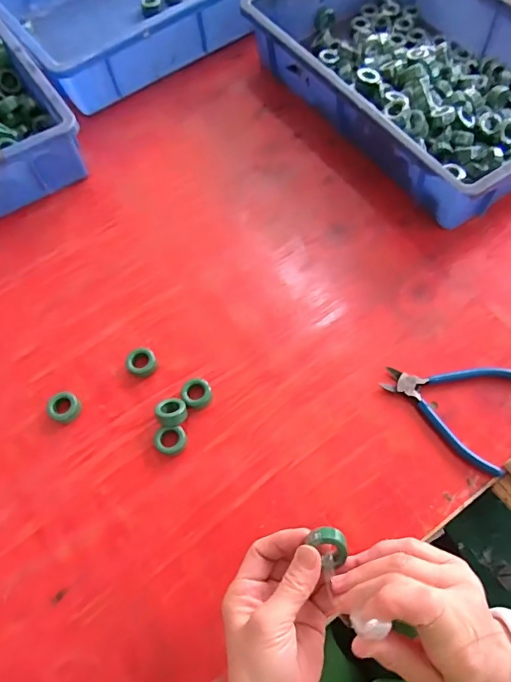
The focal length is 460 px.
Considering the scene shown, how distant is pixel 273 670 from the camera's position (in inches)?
10.36

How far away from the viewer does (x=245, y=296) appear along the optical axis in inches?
21.60

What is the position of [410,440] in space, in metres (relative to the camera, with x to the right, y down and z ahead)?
(0.158, 0.102, 0.444)

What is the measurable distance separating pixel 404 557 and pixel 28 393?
1.390ft

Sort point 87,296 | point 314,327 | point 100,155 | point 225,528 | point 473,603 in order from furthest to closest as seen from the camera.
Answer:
1. point 100,155
2. point 87,296
3. point 314,327
4. point 225,528
5. point 473,603

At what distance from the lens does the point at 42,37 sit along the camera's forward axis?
0.83 m

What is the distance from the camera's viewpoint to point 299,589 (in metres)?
0.29

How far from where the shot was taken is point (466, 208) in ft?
1.71

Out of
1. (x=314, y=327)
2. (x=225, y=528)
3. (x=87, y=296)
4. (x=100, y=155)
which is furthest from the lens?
(x=100, y=155)

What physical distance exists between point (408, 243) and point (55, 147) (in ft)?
1.45

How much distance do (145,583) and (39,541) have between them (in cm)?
11.3

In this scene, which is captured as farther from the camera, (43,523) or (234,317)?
(234,317)

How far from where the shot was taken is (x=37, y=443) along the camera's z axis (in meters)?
0.48

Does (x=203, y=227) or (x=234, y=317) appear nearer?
(x=234, y=317)

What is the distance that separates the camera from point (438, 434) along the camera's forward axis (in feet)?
1.45

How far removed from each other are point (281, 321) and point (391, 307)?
126 millimetres

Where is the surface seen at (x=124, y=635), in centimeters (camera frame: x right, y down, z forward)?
(-11.5, 26.0, 38.6)

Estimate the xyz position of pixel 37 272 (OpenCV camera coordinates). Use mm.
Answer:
(-260, -78, 602)

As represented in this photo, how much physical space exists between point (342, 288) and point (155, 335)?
22.0 centimetres

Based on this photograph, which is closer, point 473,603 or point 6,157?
point 473,603

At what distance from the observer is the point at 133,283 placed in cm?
57.7

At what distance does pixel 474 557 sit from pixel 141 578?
94.7 cm

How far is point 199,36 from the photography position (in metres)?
0.73
